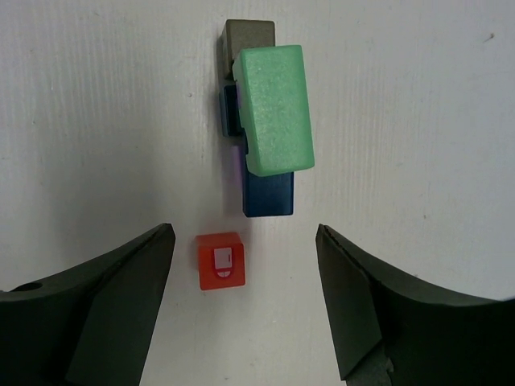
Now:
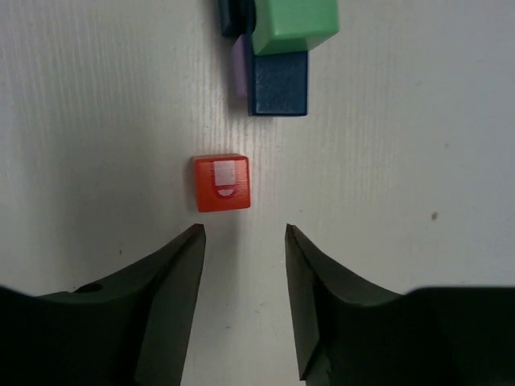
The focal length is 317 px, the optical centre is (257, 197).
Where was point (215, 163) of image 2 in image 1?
[215, 250]
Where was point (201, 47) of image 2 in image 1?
[205, 145]
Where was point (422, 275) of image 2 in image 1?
hidden
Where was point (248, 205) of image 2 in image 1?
[243, 283]
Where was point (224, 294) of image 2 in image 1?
[223, 351]
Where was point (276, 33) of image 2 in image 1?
[263, 169]
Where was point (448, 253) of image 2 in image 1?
hidden
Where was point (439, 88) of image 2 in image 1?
[417, 168]
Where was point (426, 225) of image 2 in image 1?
hidden
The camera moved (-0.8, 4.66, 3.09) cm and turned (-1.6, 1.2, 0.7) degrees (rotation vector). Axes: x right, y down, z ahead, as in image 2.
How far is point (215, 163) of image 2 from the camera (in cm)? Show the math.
Same point in image 1: (215, 250)
Lens distortion: small
Without the rotation = (215, 250) rotated by (1.6, -1.2, -0.7) degrees = (209, 242)
Parallax in y = 242 − 163 = 79 px
Pixels from centre = 242 − 197 = 45 px
Depth = (focal length × move down − pixels from centre × move ahead) ÷ parallax = (317 × 4.66 − 45 × 3.09) ÷ 79 = (1477.22 − 139.05) ÷ 79 = 1338.17 ÷ 79 = 16.9 cm
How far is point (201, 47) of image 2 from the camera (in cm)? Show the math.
Same point in image 1: (205, 145)
Lens distortion: small
Without the rotation = (205, 145) rotated by (1.6, -1.2, -0.7) degrees = (197, 136)
Parallax in y = 136 − 47 = 89 px
Pixels from centre = 136 − 197 = -61 px
Depth = (focal length × move down − pixels from centre × move ahead) ÷ parallax = (317 × 4.66 − (-61) × 3.09) ÷ 89 = (1477.22 − (-188.49)) ÷ 89 = 1665.71 ÷ 89 = 18.7 cm
